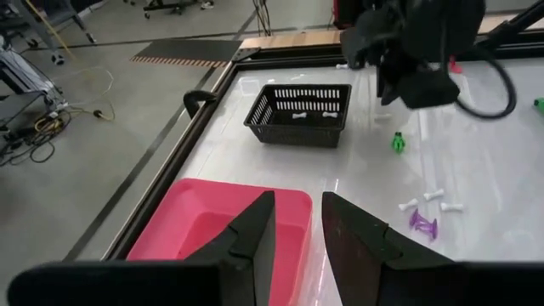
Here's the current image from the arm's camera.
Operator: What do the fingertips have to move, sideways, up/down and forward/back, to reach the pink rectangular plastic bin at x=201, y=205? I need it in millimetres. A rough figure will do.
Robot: 114 to the left, then 141 down, then 241 forward
